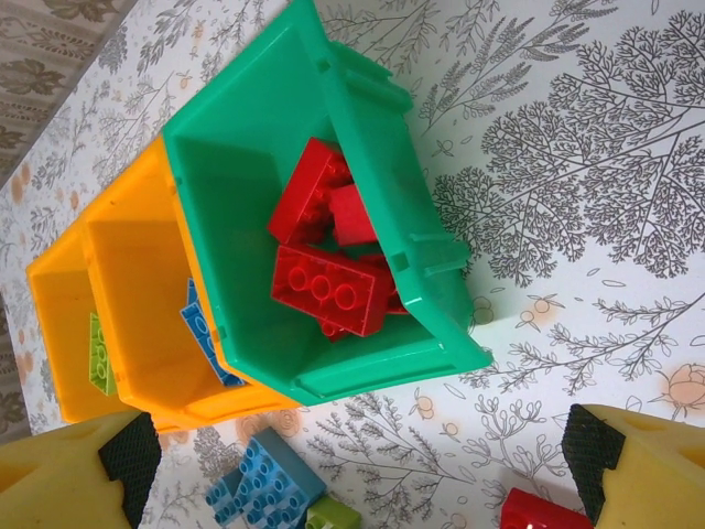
Q1. As pictured, is the red lego at [332, 287] to the right or the left of the gripper fingers? Return JSON.
A1. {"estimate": "left"}

Q2. Should the blue lego at [280, 487] go left or right, in this view, to end up in line with the gripper? Return JSON.
A2. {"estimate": "right"}

Q3. which way does the lime green brick at [326, 513] move in the image to get to the red lego at [332, 287], up or down? Return JSON.
A3. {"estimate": "up"}

Q4. If the blue lego at [280, 487] had to go to where the lime green brick at [326, 513] is, what would the move be in the camera's left/right, up/down and forward/back directions? [cm] Count right and down and forward as positive. Return JSON.
A4. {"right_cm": 3.4, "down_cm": 1.0, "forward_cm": -1.4}

